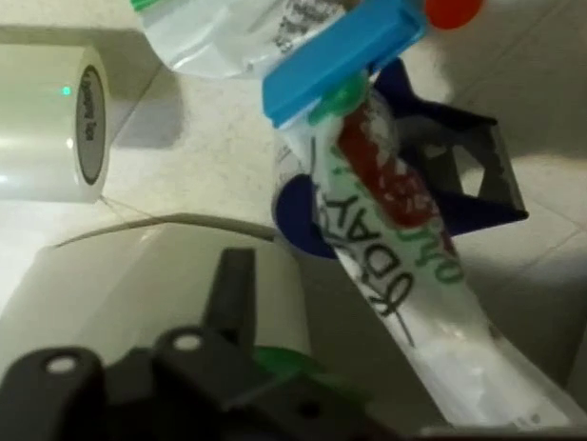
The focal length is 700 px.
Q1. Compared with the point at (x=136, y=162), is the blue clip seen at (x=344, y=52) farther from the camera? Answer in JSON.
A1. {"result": false}

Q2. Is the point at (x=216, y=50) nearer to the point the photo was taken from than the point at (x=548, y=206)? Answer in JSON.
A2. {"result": true}

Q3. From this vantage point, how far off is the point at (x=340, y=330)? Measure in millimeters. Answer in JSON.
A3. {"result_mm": 404}

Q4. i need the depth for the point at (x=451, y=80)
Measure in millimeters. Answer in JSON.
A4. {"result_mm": 278}

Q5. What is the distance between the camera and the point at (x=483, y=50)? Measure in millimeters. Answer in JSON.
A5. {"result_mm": 268}

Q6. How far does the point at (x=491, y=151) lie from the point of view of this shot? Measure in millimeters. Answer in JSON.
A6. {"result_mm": 275}

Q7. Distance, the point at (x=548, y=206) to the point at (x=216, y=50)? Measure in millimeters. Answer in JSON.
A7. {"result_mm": 197}

